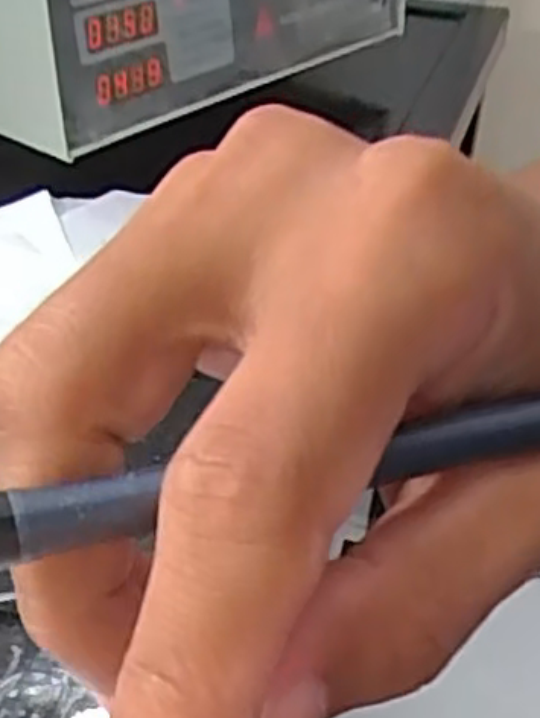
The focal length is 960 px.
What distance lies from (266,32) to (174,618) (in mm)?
554

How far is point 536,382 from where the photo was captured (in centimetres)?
14.3

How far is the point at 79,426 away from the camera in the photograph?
11.3 centimetres

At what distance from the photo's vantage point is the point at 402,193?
12.0cm

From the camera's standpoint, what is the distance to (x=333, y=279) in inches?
4.49

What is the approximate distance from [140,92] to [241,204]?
439mm

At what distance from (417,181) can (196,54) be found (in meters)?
0.478

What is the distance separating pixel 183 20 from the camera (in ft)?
1.833

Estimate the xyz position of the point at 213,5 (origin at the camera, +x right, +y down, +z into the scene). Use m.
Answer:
(-0.034, -0.199, 0.572)

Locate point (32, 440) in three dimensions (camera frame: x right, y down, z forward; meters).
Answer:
(-0.028, 0.010, 0.112)

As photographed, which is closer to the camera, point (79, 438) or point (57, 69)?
point (79, 438)

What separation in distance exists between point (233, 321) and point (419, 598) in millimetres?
43

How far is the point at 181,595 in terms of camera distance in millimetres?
102

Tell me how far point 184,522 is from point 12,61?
45.5 cm

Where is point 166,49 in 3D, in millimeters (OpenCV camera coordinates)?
(-59, -169, 550)

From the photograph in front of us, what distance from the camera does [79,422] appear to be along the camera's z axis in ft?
0.372

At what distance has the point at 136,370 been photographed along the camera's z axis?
0.120 m

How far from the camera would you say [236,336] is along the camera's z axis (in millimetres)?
126

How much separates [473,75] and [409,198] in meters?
0.649
